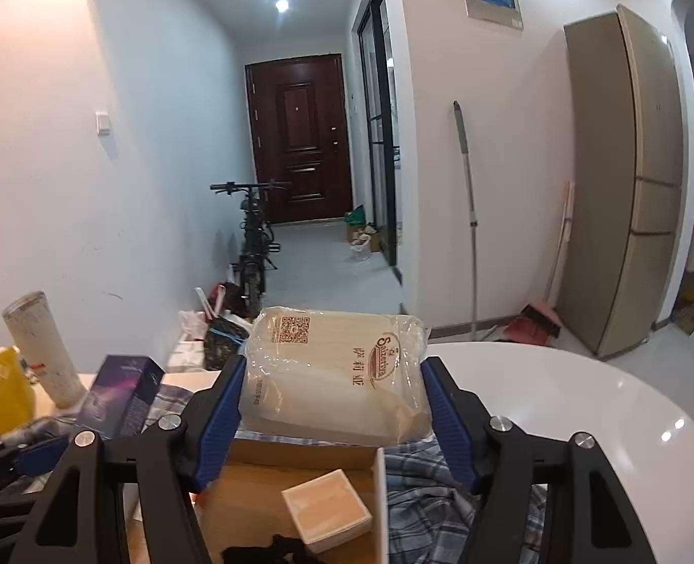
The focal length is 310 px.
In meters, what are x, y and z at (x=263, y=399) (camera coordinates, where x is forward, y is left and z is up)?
(0.101, 0.029, -0.041)

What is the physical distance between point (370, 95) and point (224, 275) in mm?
1986

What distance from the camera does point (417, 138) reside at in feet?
3.977

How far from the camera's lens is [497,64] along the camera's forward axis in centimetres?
107.0

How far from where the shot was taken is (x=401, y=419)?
96 mm

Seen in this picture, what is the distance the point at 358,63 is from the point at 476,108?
2004 mm

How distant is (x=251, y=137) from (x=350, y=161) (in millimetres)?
1295

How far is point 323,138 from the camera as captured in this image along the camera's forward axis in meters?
3.618

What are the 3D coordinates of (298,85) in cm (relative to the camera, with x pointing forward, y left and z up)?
(330.3, 57.3, 243.5)

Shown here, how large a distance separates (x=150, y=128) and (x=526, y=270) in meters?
2.115

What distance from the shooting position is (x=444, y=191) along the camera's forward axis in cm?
131.1

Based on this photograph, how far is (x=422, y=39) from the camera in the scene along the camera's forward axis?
1.024 m

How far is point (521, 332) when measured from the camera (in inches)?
58.49

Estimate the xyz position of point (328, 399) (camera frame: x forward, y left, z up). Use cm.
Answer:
(10.1, 0.6, -4.0)

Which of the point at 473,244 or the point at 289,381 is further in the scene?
the point at 473,244

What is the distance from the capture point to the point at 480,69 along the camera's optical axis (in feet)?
3.557

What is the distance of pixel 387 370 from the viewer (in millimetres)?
108

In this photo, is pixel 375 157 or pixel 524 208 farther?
pixel 375 157

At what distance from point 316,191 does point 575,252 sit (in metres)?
3.154

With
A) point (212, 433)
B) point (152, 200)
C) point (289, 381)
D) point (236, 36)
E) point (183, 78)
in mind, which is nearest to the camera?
point (212, 433)

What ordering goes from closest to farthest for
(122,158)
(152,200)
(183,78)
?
(122,158) < (152,200) < (183,78)

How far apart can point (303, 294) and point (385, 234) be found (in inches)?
35.05

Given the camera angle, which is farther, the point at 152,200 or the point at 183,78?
the point at 183,78
